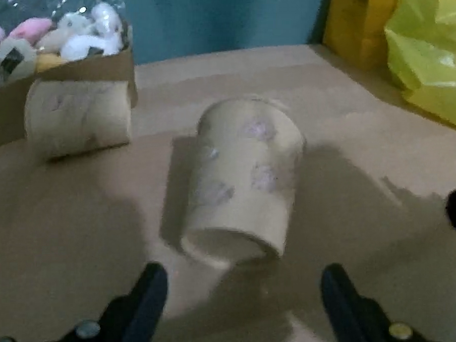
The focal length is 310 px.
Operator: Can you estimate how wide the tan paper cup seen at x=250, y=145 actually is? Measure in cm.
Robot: Looks like 5.4 centimeters.
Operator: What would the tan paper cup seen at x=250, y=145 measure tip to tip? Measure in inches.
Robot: Somewhere around 3.8 inches.
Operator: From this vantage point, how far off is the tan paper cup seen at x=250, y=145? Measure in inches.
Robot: Estimated at 6.1 inches.
